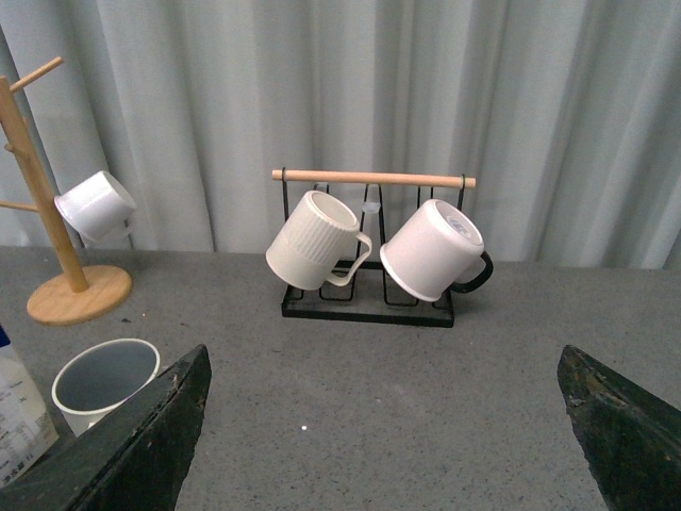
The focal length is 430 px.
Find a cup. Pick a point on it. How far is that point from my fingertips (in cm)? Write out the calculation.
Where the fingertips would meet: at (374, 356), depth: about 10.0 cm
Cup: at (303, 254), depth: about 48.8 cm
Ahead = object depth - fingertip depth = 48.8 - 10.0 = 38.8 cm
Right of the fingertips: about -5.1 cm
Down from the fingertips: about -2.9 cm
Straight-line distance = sqrt(ahead^2 + right^2 + down^2) = sqrt(38.8^2 + (-5.1)^2 + (-2.9)^2) = 39.2 cm
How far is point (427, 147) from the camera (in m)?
0.633
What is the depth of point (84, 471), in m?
0.062
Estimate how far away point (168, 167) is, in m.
0.626
